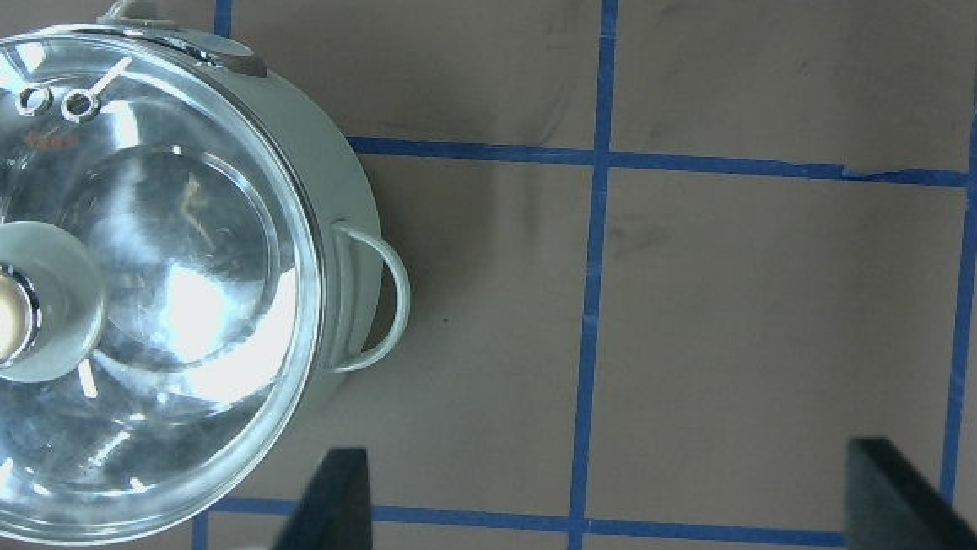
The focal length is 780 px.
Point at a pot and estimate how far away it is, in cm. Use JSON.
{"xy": [193, 250], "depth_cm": 43.5}
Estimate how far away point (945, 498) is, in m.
0.50
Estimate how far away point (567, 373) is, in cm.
49.7
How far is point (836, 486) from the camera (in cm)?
49.9
